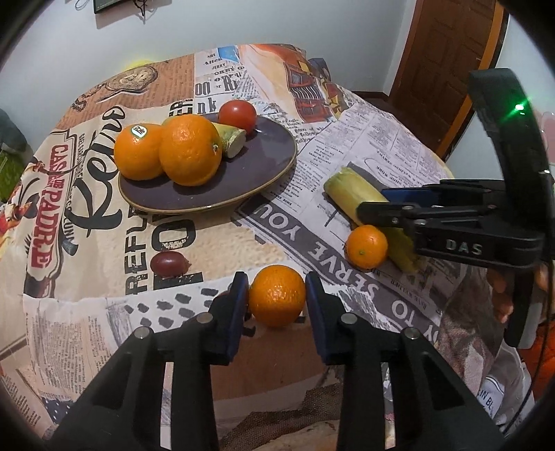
Question: Which is further into the scene, the surface at (142, 267) or the surface at (312, 88)?
Answer: surface at (312, 88)

Question: Which of the surface at (210, 69) or the surface at (190, 132) is the shorter distance from the camera?
Answer: surface at (190, 132)

Question: Give me the depth of the surface at (235, 107). Measure in centimeters. Leave out the unit.
Answer: 21.1

Question: Please verify whether the lens is less than 60 cm from the surface at (420, 110).
Answer: No.

